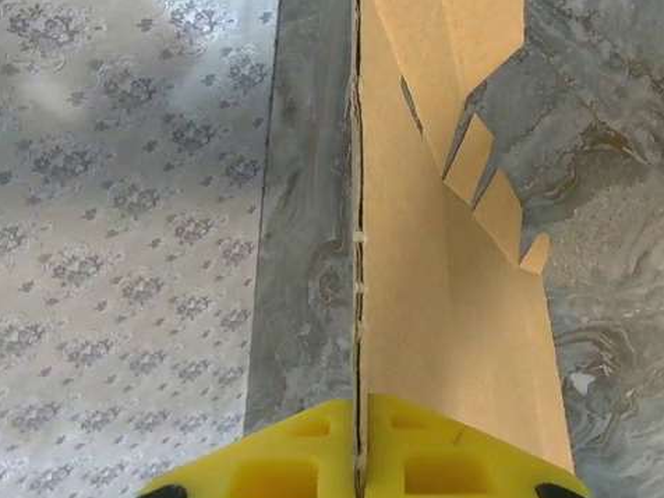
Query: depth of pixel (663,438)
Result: 40.6 cm
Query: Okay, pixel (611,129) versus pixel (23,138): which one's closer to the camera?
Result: pixel (611,129)
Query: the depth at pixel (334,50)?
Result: 51.3 cm
